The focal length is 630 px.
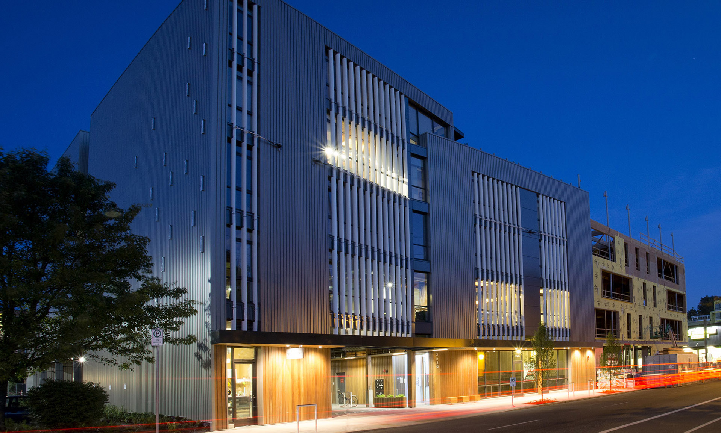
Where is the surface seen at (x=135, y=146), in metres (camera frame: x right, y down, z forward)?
(-12.25, -3.83, 34.41)

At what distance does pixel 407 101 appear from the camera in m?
37.8

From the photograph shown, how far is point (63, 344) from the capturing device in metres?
19.2

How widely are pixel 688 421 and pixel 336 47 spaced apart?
23.0 meters

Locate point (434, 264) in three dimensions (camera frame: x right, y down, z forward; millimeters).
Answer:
(4287, 2739, 36438)

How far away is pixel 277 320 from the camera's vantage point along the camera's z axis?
2661cm

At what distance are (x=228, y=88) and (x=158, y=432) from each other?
47.7 ft

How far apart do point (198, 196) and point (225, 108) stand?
3.90 meters

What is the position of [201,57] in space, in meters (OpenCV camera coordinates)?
(-7.16, -7.15, 28.41)

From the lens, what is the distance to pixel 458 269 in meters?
38.2

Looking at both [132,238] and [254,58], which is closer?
[132,238]

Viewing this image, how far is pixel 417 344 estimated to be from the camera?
33625 millimetres

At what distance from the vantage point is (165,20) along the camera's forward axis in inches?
1289

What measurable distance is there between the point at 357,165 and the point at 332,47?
6.24 m

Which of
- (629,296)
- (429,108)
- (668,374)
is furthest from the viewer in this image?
(629,296)

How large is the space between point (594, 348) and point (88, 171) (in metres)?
40.9

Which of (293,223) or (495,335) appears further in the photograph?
(495,335)

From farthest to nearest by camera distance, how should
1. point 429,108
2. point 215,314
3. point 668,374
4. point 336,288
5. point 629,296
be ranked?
point 629,296, point 668,374, point 429,108, point 336,288, point 215,314

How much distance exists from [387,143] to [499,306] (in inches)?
538

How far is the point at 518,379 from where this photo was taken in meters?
43.9

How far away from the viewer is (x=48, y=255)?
69.7ft

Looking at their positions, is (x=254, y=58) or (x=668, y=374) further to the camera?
(x=668, y=374)

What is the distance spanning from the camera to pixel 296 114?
29.6m
